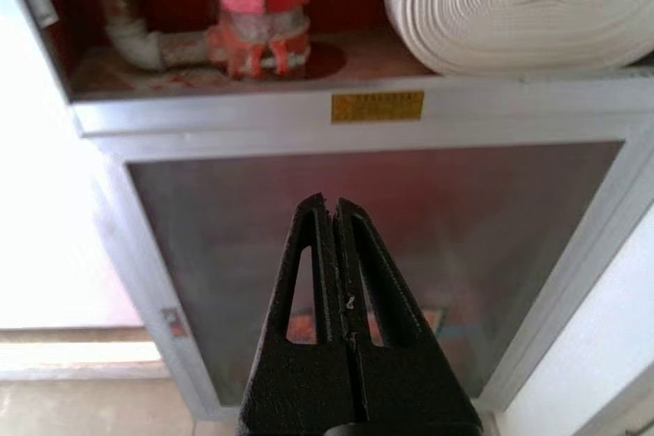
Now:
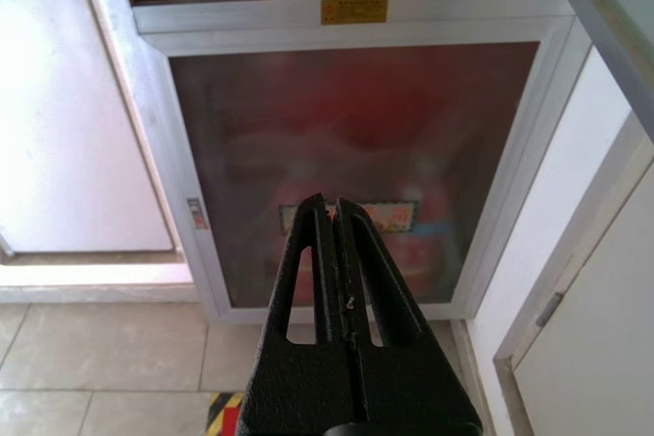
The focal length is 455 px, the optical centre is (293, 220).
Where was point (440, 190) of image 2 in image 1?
[476, 296]
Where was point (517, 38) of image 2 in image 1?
[595, 137]
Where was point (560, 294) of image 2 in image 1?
[631, 434]
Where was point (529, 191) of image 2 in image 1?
[586, 296]
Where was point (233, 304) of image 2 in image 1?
[223, 402]
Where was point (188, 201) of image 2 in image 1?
[163, 311]
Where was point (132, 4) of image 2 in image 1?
[71, 99]
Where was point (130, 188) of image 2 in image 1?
[99, 266]
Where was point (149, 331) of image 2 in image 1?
[128, 415]
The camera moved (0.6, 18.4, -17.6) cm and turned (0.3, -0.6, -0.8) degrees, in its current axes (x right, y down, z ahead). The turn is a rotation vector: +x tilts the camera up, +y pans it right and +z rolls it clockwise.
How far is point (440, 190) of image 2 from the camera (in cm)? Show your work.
Match in image 1: (476, 296)
Lens distortion: small
Corrected for the turn = (476, 296) rotated by (-0.3, 0.6, 0.8) degrees = (481, 301)
Disparity in y = 301 − 190 = 111 px
Pixels from centre = 301 − 220 = 81 px
Depth = (focal length × move down − pixels from centre × move ahead) ÷ disparity = (455 × 18.4 − 81 × (-17.6)) ÷ 111 = (8372 − (-1425.6)) ÷ 111 = 9797.6 ÷ 111 = 88.3 cm
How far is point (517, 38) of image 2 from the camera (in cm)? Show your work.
Match in image 1: (595, 137)
Lens distortion: small
Corrected for the turn = (595, 137) rotated by (-0.3, 0.6, 0.8) degrees = (603, 143)
Disparity in y = 143 − 38 = 105 px
Pixels from centre = 143 − 220 = -77 px
Depth = (focal length × move down − pixels from centre × move ahead) ÷ disparity = (455 × 18.4 − (-77) × (-17.6)) ÷ 105 = (8372 − 1355.2) ÷ 105 = 7016.8 ÷ 105 = 66.8 cm
